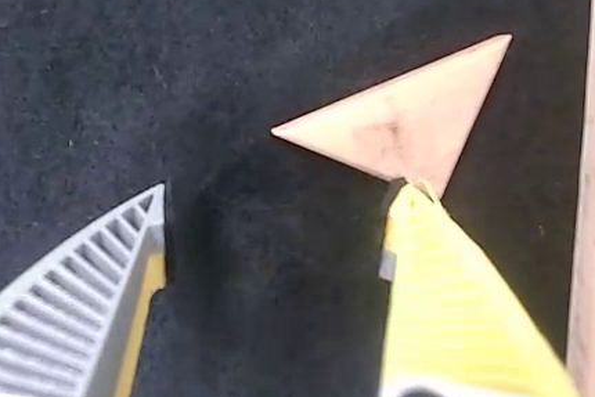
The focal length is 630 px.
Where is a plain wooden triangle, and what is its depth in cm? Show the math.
Pixel: (400, 125)
Edges: (389, 79), (438, 197)
Apparent size = sqrt((438 - 389)^2 + (197 - 79)^2) = 128 px
Physical size ≈ 2.5 cm
Distance from the camera = focal length * physical size / apparent size = 630 * 2.5 / 128 = 12.3 cm
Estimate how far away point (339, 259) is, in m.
0.13
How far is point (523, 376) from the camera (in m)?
0.08
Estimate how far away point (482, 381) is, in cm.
7.9
